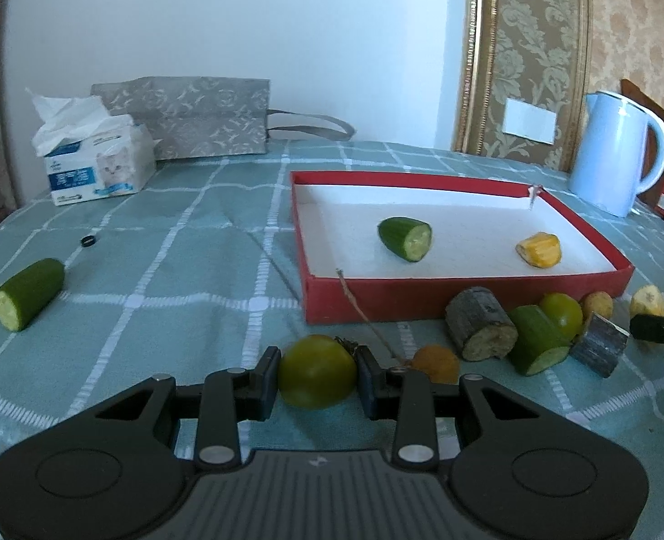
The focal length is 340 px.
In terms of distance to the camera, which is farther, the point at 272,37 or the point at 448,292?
the point at 272,37

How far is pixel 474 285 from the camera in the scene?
191mm

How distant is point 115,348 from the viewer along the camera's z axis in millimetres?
166

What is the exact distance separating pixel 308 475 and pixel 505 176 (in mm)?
618

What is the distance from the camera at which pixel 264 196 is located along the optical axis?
358 mm

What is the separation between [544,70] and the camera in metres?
0.618

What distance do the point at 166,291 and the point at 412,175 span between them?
0.905ft

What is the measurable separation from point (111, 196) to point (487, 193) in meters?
0.461

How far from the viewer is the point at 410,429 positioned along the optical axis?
0.070 meters

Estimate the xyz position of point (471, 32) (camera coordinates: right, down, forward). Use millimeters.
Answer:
(312, -520, 563)

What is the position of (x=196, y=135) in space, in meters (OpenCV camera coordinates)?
(-0.197, -0.199, 0.443)

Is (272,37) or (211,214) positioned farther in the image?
(272,37)

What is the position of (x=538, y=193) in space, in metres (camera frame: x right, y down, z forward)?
(0.271, -0.101, 0.379)

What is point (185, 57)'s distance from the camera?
2.028 feet

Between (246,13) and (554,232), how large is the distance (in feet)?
2.428

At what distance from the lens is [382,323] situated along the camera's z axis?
0.205 m

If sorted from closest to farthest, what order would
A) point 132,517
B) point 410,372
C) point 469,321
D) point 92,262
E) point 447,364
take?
point 132,517
point 410,372
point 447,364
point 469,321
point 92,262

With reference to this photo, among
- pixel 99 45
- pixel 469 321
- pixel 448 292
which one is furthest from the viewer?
pixel 99 45

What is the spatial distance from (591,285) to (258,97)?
474 millimetres

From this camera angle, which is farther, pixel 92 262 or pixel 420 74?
pixel 420 74

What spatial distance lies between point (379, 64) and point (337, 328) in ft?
2.348

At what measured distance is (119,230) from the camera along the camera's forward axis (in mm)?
280

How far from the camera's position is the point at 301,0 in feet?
1.913
